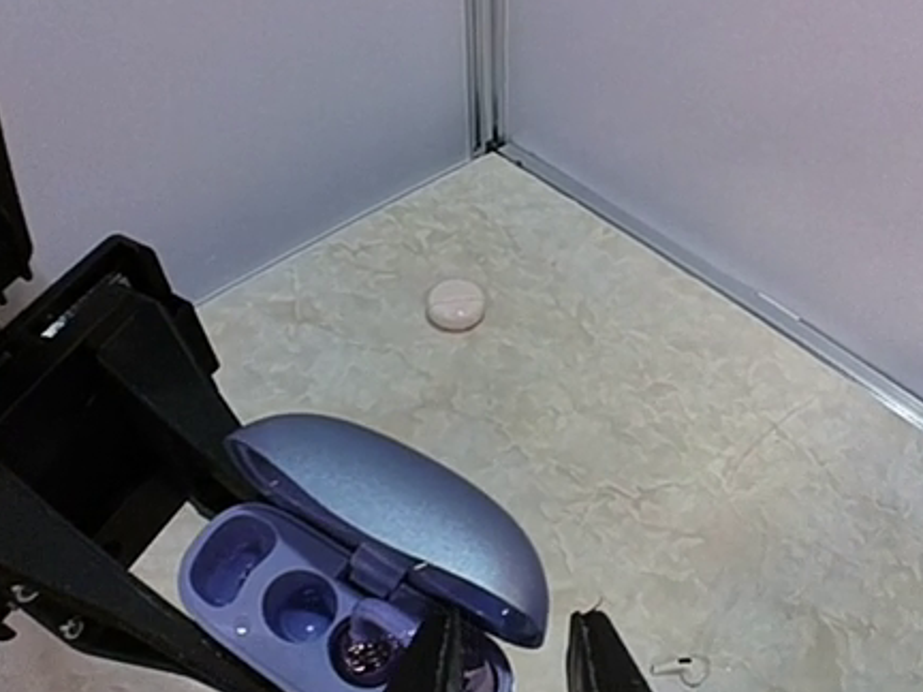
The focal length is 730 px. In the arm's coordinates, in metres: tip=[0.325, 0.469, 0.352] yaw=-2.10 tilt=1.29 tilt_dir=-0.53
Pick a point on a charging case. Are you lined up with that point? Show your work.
Charging case: pixel (315, 582)
Going straight down, the gripper lands at: (515, 679)
Offset right in the picture ≈ -0.035 m
Offset up in the picture ≈ 0.017 m
Picture right, in the arm's axes = (cos(yaw), sin(yaw)) = (cos(-2.10), sin(-2.10)) = (-0.505, -0.863)
Picture up, in the arm's axes = (-sin(yaw), cos(yaw)) = (0.863, -0.505)
Move = offset right * picture right + offset up * picture up = -0.035 * (-0.505, -0.863) + 0.017 * (0.863, -0.505) = (0.032, 0.022) m
Goal = tip + move = (0.325, 0.469) + (0.032, 0.022) = (0.357, 0.491) m
Distance to move = sqrt(0.032^2 + 0.022^2) = 0.039 m
Lined up (within 0.02 m)? 0.039 >= 0.02, so no
